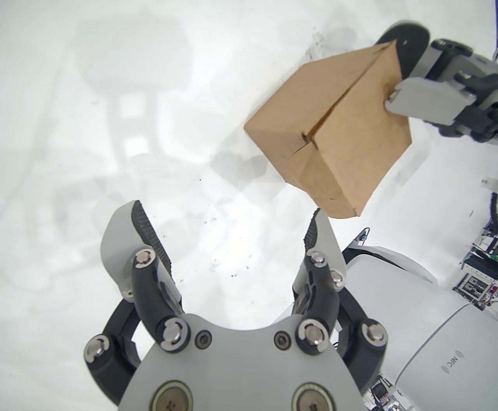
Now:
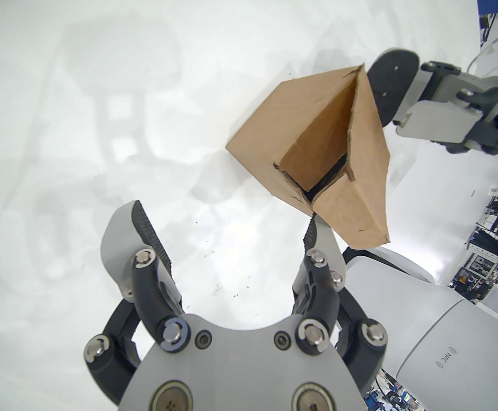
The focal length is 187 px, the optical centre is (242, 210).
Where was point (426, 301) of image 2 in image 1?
[432, 302]
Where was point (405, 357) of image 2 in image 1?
[407, 361]
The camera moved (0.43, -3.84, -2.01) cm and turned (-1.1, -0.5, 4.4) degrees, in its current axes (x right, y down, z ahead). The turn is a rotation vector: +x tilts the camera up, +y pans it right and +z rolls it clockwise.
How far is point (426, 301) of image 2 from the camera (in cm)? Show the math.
Same point in image 1: (432, 302)
Lens distortion: too large to triangulate
Depth ≈ 31.5 cm
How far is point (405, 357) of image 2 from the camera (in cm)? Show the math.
Same point in image 1: (407, 361)
Lens distortion: too large to triangulate
Depth ≈ 30.6 cm
